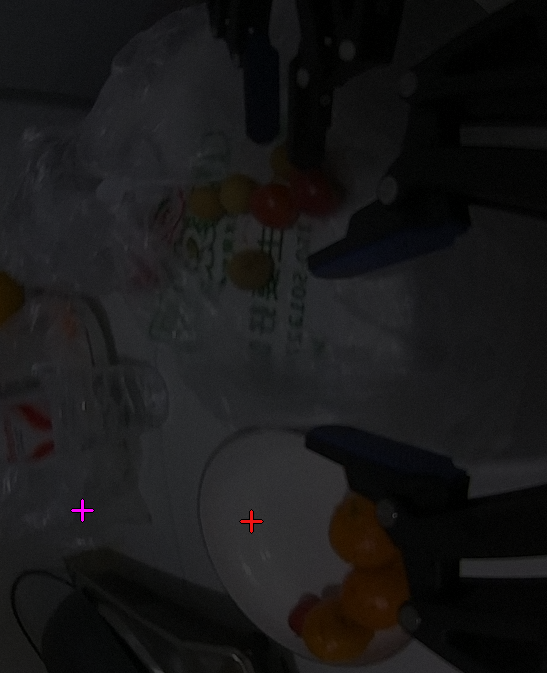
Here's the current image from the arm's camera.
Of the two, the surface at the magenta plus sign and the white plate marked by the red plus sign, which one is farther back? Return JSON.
{"estimate": "surface at the magenta plus sign"}
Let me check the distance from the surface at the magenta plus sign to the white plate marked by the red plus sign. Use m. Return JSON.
{"estimate_m": 0.186}
